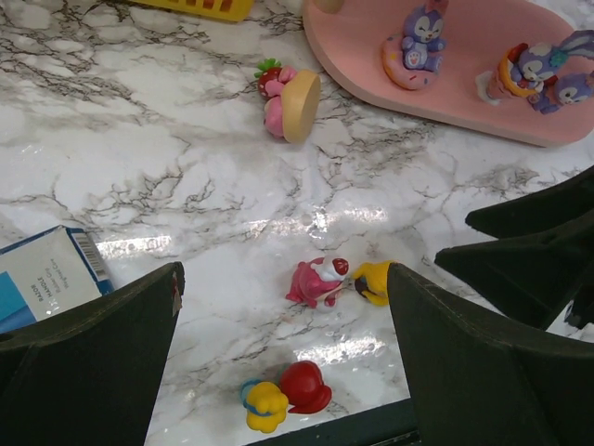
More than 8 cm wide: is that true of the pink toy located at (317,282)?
no
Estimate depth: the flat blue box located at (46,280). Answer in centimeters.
The flat blue box located at (46,280) sits about 23.7 cm away.
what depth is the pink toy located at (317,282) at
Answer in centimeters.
It's about 27.1 cm away.
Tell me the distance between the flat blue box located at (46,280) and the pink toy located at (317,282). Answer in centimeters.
That's roughly 18.3 cm.
